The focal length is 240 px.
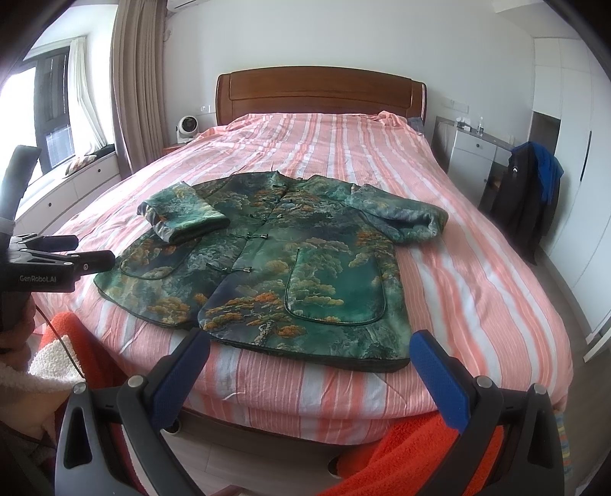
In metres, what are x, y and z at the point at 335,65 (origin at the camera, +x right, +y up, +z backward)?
(0.268, 1.845, -1.591)

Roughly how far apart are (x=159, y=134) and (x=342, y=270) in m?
2.792

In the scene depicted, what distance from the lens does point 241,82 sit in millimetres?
1678

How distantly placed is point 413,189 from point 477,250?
0.376 metres

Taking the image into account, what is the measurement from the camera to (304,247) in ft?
1.326

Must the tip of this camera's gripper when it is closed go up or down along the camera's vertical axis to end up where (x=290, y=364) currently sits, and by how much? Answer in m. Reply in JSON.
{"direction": "down", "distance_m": 0.090}

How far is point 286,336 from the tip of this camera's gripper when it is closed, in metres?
0.146

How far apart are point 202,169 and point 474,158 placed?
2091 millimetres

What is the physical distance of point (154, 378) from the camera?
6.4 cm

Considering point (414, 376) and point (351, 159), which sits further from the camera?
point (351, 159)

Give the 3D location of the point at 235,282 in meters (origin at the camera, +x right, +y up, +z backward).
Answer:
(-0.107, -0.029, -0.337)

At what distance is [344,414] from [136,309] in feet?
1.086

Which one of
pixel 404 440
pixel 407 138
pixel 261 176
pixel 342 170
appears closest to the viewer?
pixel 404 440

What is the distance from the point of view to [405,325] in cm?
27.5

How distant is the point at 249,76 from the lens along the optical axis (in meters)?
1.639

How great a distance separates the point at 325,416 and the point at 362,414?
46 mm

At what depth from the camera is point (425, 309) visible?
33.5 centimetres

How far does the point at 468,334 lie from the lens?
11.50 inches

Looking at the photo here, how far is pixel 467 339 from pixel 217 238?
48.0 centimetres

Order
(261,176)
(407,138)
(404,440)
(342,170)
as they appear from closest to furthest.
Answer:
(404,440) → (261,176) → (342,170) → (407,138)

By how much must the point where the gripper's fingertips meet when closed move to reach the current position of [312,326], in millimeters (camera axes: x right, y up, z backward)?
(6, -42, -150)

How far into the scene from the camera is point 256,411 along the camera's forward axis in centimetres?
27.7

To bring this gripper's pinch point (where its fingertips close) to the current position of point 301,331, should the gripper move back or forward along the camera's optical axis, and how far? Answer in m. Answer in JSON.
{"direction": "forward", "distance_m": 0.143}

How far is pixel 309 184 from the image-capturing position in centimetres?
67.9

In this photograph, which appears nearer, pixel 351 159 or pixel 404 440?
pixel 404 440

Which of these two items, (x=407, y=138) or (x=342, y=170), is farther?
(x=407, y=138)

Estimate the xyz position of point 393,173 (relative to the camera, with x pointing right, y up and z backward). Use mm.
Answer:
(371, 386, -912)
